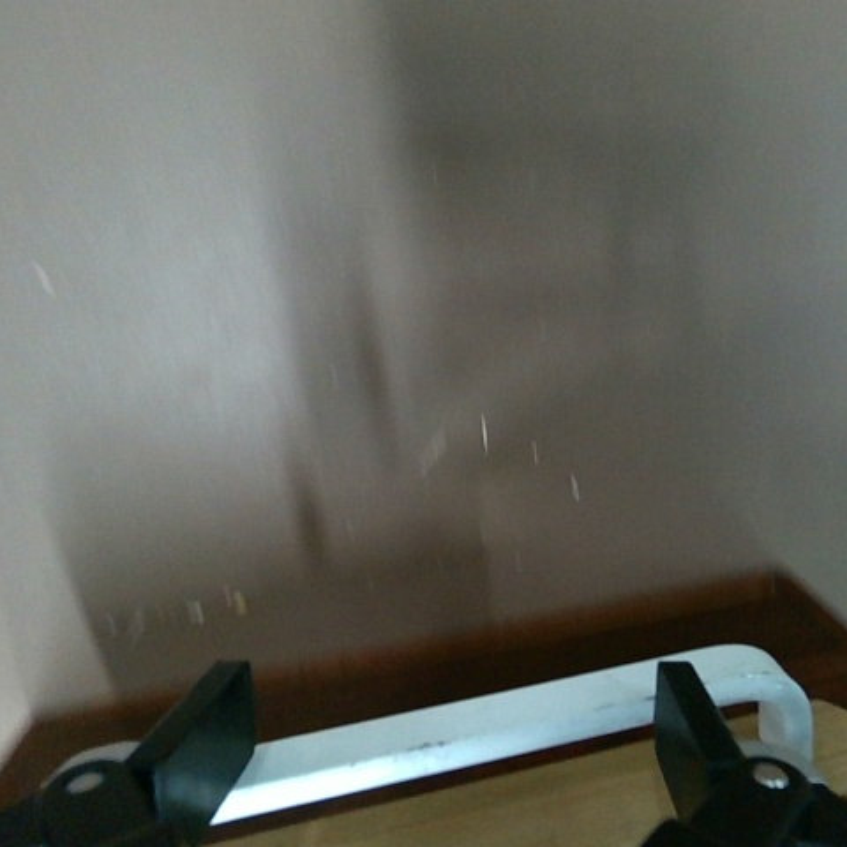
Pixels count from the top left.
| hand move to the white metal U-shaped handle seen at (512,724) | 1.3 centimeters to the right; 0.2 centimeters down; 1.3 centimeters back |
